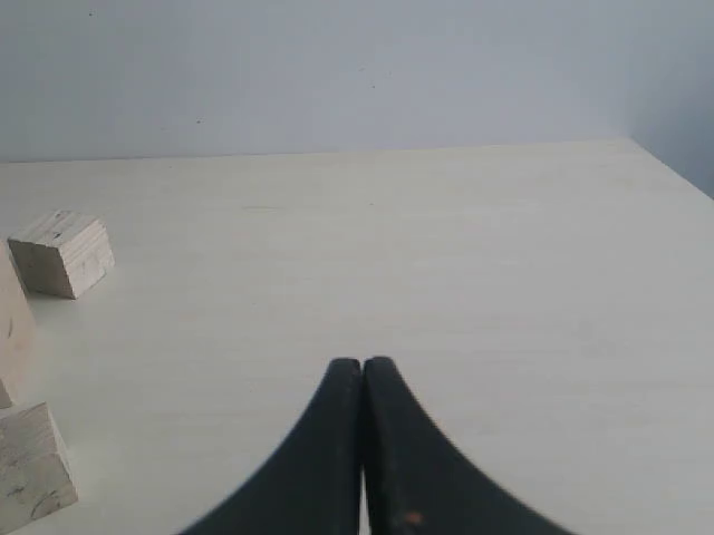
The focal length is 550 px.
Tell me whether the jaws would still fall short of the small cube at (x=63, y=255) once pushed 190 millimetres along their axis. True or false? True
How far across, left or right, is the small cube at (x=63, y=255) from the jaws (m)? left: 0.218
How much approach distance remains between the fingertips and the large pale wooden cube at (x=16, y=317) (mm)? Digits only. 239
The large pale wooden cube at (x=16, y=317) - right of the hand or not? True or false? False
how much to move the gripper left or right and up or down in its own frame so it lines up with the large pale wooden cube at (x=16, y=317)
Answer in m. left: 0.229, then down: 0.104
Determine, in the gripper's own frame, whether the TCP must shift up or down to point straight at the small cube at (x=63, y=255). down
